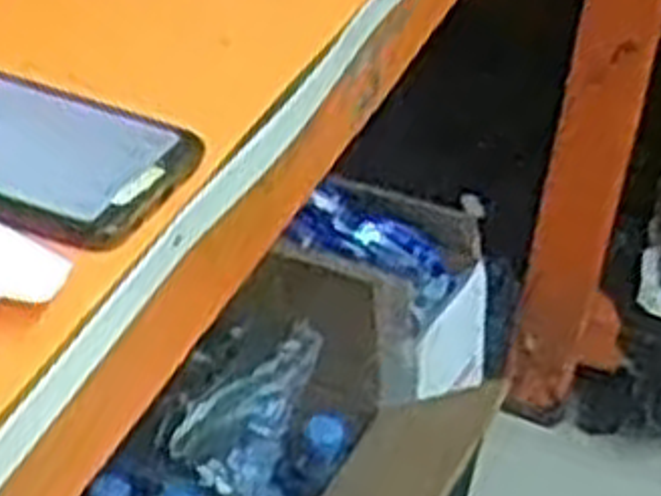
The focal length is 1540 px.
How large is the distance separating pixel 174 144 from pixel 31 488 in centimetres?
14.2

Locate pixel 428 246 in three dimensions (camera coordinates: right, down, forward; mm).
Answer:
(81, -1, 1267)

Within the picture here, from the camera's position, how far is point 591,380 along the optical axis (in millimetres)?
1644

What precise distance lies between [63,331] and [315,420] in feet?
2.247

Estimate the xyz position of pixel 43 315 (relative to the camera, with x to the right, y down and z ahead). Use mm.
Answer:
(-94, 22, 509)

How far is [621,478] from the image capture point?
1.617 m

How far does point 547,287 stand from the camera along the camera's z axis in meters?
1.636

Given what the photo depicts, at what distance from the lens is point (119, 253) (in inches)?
21.60

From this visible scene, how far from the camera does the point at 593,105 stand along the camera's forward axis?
1.497m

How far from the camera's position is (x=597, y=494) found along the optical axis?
161.3 centimetres

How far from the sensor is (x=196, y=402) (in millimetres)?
1132

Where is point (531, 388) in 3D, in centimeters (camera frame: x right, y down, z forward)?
(21.6, 15.0, 165.3)

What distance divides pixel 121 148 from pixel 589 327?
1107 millimetres

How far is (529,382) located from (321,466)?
503 mm

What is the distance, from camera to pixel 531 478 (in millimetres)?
1628

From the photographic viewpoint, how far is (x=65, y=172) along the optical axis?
1.909 feet
